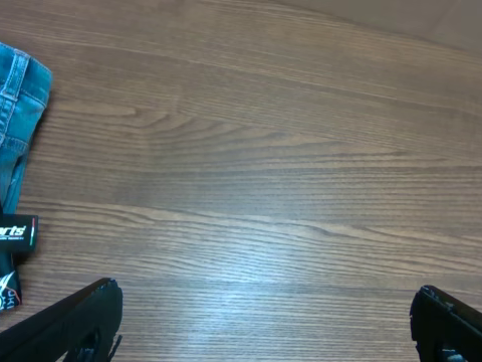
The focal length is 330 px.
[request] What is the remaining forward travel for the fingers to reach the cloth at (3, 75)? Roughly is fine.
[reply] 23 cm or so.
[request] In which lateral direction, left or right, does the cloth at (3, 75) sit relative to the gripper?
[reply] I'd say left.
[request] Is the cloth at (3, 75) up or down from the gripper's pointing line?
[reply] Shift up.
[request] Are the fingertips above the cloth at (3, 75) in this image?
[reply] No.
